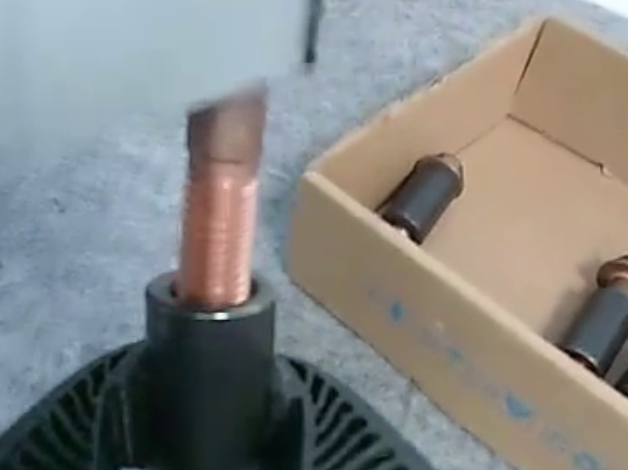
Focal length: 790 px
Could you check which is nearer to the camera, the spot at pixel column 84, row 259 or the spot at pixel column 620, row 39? spot at pixel column 84, row 259
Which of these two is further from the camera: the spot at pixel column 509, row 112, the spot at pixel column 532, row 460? spot at pixel column 509, row 112
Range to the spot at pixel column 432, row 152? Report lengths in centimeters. 33.0
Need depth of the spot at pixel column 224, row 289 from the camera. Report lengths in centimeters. 10.7
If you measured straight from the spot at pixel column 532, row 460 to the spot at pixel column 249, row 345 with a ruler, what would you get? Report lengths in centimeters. 15.9
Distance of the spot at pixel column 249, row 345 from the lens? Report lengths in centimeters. 10.7
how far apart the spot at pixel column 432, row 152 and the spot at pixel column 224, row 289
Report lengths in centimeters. 23.4
